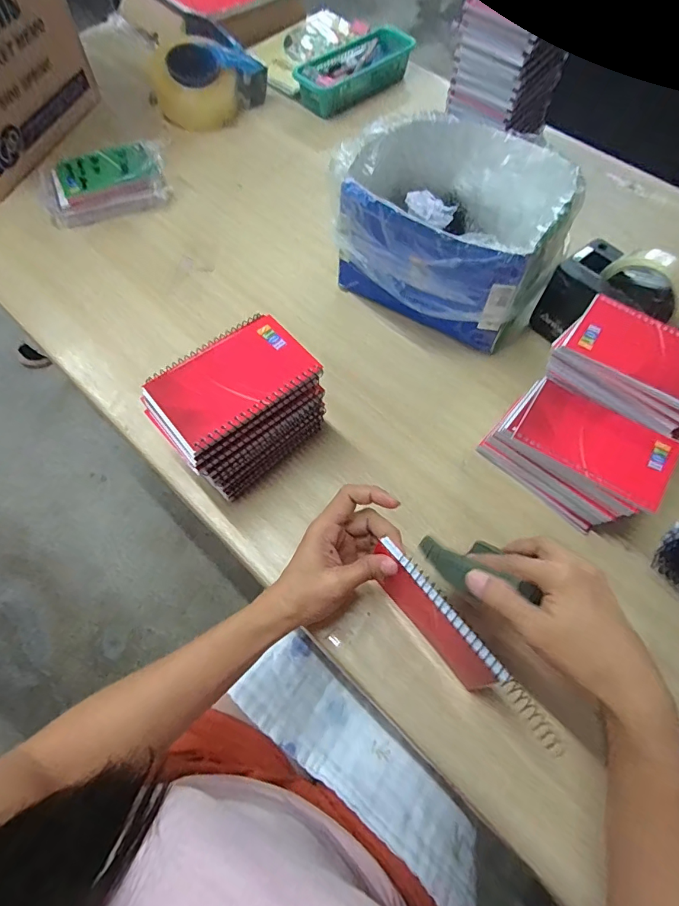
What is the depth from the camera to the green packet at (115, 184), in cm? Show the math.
Edges: (46, 198), (163, 169)
Actual size across the line of sight ≈ 17.1 cm
Apparent size = √((163 - 46)² + (198 - 169)²) = 121 px
Focal length ≈ 460 px
Depth = focal length × actual size / apparent size = 460 × 17.1 / 121 = 65.0 cm
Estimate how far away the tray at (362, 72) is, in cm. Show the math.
Edges: (299, 99), (415, 42)
Actual size across the line of sight ≈ 22.4 cm
Apparent size = √((415 - 299)² + (99 - 42)²) = 129 px
Depth = focal length × actual size / apparent size = 460 × 22.4 / 129 = 79.9 cm
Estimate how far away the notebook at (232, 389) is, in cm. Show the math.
Edges: (165, 430), (294, 338)
Actual size across the line of sight ≈ 13.6 cm
Apparent size = √((294 - 165)² + (430 - 338)²) = 158 px
Depth = focal length × actual size / apparent size = 460 × 13.6 / 158 = 39.6 cm
